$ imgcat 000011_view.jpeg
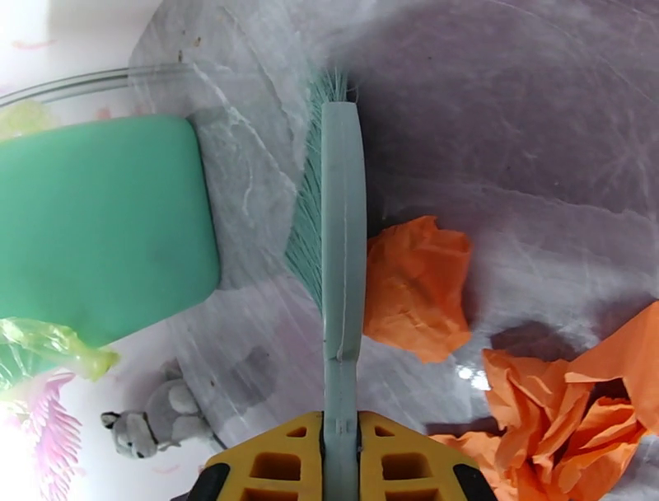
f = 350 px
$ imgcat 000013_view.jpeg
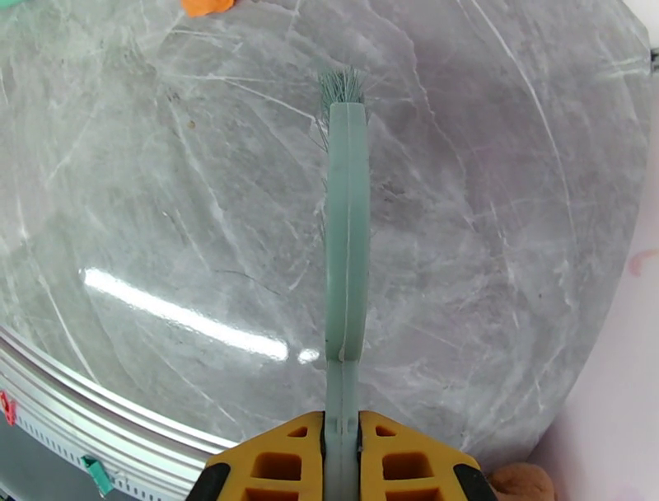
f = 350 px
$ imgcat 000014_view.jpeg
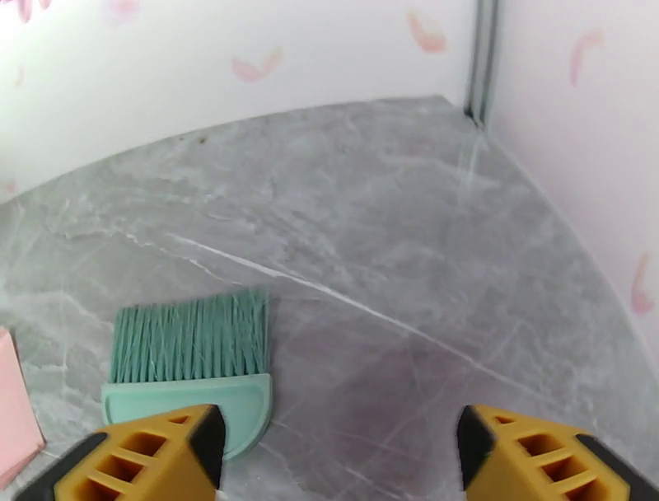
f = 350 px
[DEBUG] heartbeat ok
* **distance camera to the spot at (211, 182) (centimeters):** 33
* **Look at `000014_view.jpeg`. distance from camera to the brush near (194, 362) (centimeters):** 20
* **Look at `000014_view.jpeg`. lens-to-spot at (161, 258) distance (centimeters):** 26
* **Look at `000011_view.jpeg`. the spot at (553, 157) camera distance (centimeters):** 9
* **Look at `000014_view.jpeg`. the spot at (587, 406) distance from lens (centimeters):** 16
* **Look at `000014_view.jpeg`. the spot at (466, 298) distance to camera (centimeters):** 22
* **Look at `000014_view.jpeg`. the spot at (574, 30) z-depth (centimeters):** 23
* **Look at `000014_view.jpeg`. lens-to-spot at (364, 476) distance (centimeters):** 15
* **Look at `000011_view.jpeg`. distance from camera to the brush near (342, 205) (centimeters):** 8
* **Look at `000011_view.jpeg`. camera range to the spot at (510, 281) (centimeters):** 11
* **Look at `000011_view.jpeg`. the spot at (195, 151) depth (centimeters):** 26
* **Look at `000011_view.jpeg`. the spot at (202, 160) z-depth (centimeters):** 27
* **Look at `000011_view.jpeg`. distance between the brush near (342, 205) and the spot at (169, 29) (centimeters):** 35
